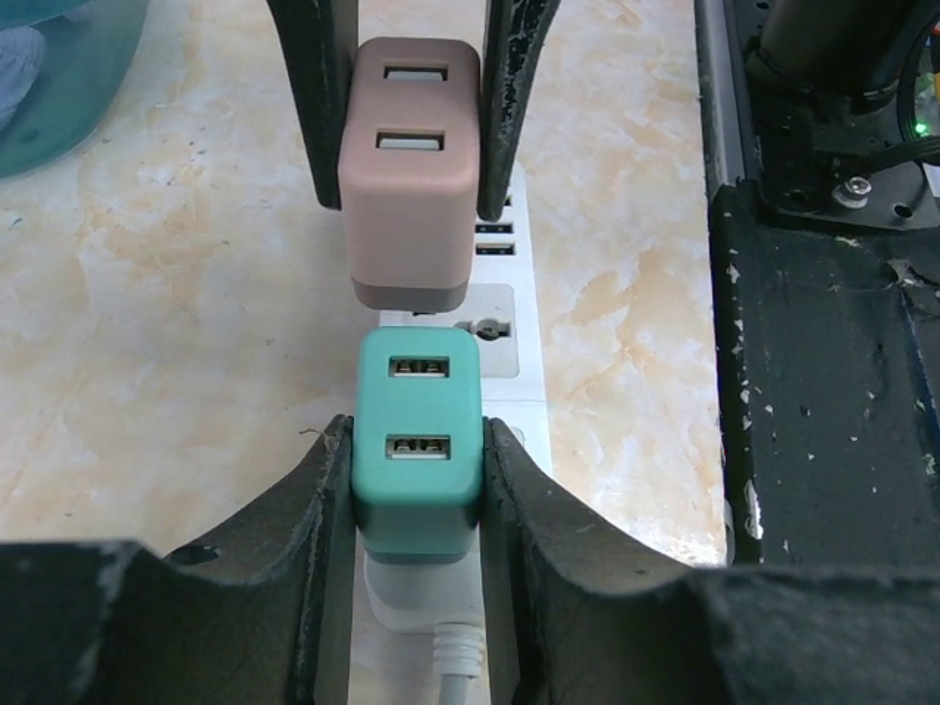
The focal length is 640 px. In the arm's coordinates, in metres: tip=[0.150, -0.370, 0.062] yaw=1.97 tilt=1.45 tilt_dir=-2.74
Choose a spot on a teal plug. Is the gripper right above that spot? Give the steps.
Teal plug: at (420, 410)
Spot straight below the gripper: (420, 434)
Error right in the image ≈ 0.000 m
Error up in the image ≈ -0.008 m, after correcting for the viewing angle (in raw pixels, the point is above the landing spot)
Image right, in the arm's axes = (cos(yaw), sin(yaw)) = (cos(1.97), sin(1.97)) = (-0.389, 0.921)
Image up, in the arm's axes = (-sin(yaw), cos(yaw)) = (-0.921, -0.389)
Move = error right × image right + error up × image up = 0.000 × (-0.389, 0.921) + (-0.008) × (-0.921, -0.389) = (0.007, 0.003) m
New position = tip + move = (0.150, -0.370) + (0.007, 0.003) = (0.157, -0.367) m
Length of the move = √(0.007² + 0.003²) = 0.008 m
Lined up (within 0.02 m)? 0.008 < 0.02, so yes
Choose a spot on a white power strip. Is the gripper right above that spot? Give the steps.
White power strip: at (498, 312)
Spot straight below the gripper: (420, 434)
Error right in the image ≈ 0.027 m
Error up in the image ≈ 0.069 m
Image right, in the arm's axes = (cos(yaw), sin(yaw)) = (cos(1.97), sin(1.97)) = (-0.389, 0.921)
Image up, in the arm's axes = (-sin(yaw), cos(yaw)) = (-0.921, -0.389)
Move = error right × image right + error up × image up = 0.027 × (-0.389, 0.921) + 0.069 × (-0.921, -0.389) = (-0.074, -0.002) m
New position = tip + move = (0.150, -0.370) + (-0.074, -0.002) = (0.076, -0.372) m
Length of the move = √((-0.074)² + (-0.002)²) = 0.074 m
Lined up (within 0.02 m)? 0.074 ≥ 0.02, so no
